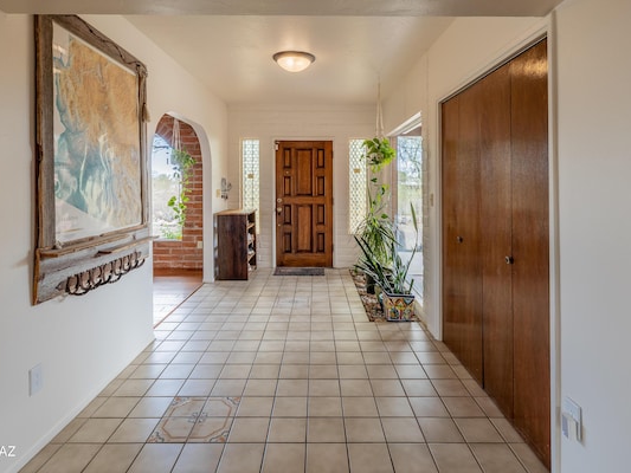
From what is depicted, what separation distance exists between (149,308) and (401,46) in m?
3.11

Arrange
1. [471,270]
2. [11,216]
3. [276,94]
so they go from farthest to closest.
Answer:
[276,94] > [471,270] > [11,216]

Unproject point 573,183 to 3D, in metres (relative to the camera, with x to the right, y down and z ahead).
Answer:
(1.01, -0.21, 1.78)

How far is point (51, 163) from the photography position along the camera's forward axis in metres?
2.12

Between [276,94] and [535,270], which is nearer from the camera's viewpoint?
[535,270]

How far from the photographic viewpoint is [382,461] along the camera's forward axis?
80.3 inches

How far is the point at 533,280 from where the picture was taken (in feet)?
7.07

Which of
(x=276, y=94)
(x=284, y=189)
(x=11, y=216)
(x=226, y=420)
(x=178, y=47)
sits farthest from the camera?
(x=284, y=189)

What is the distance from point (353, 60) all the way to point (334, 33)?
0.83 metres

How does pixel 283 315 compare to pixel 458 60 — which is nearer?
pixel 458 60

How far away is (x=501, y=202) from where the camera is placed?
2.50 meters

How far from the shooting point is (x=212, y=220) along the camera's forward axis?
19.4ft

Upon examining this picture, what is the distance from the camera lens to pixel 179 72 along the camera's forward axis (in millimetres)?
4357

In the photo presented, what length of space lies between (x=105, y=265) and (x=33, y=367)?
2.46ft

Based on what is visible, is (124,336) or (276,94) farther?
(276,94)

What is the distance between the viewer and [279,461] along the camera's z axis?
2.03 meters

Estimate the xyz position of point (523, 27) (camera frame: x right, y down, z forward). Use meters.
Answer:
(0.99, -0.99, 2.14)

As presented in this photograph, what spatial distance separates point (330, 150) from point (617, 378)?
583 cm

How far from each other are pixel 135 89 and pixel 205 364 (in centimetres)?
207

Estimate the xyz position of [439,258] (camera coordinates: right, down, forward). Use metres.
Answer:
(1.03, 0.18, 3.72)

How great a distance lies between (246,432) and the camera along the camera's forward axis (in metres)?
2.28

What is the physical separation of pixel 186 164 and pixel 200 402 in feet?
15.3

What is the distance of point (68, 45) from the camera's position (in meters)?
2.28
